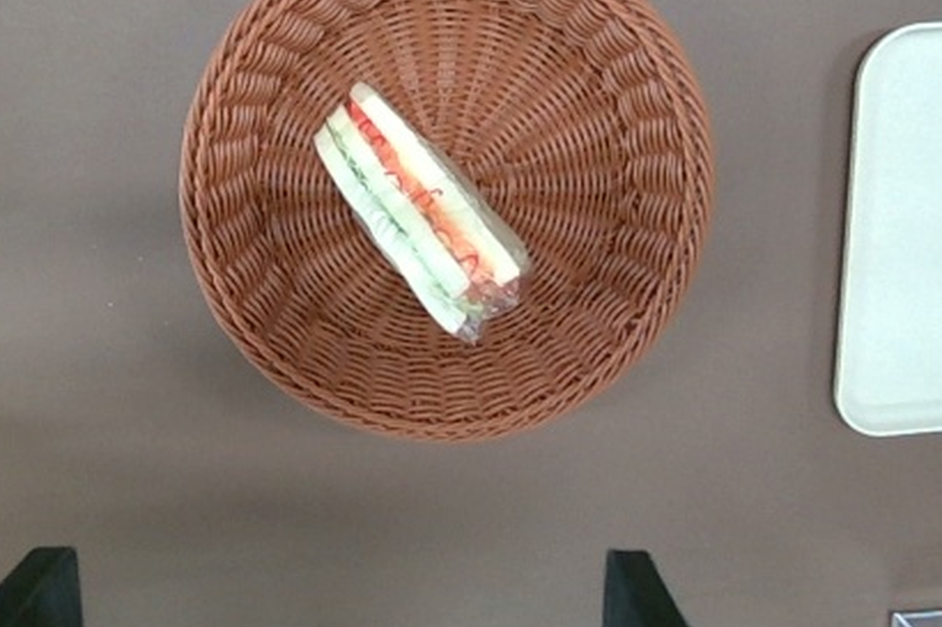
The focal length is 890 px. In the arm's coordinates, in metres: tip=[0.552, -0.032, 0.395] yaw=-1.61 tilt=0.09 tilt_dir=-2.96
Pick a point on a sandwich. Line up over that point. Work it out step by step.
Sandwich: at (421, 210)
Where the gripper would land: (375, 227)
Error right in the image ≈ 0.024 m
Error up in the image ≈ 0.010 m
Image right, in the arm's axes = (cos(yaw), sin(yaw)) = (cos(-1.61), sin(-1.61)) = (-0.039, -0.999)
Image up, in the arm's axes = (-sin(yaw), cos(yaw)) = (0.999, -0.039)
Move = error right × image right + error up × image up = 0.024 × (-0.039, -0.999) + 0.010 × (0.999, -0.039) = (0.009, -0.024) m
Goal = tip + move = (0.552, -0.032) + (0.009, -0.024) = (0.561, -0.056) m
Length of the move = √(0.009² + (-0.024)²) = 0.026 m
Lined up before moving (within 0.02 m)? 0.026 ≥ 0.02, so no
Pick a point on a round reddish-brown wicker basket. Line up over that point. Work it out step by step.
Round reddish-brown wicker basket: at (593, 60)
Where the gripper would land: (375, 227)
Error right in the image ≈ 0.126 m
Error up in the image ≈ 0.082 m
Image right, in the arm's axes = (cos(yaw), sin(yaw)) = (cos(-1.61), sin(-1.61)) = (-0.039, -0.999)
Image up, in the arm's axes = (-sin(yaw), cos(yaw)) = (0.999, -0.039)
Move = error right × image right + error up × image up = 0.126 × (-0.039, -0.999) + 0.082 × (0.999, -0.039) = (0.077, -0.129) m
Goal = tip + move = (0.552, -0.032) + (0.077, -0.129) = (0.629, -0.161) m
Length of the move = √(0.077² + (-0.129)²) = 0.150 m
Lined up before moving (within 0.02 m)? 0.150 ≥ 0.02, so no
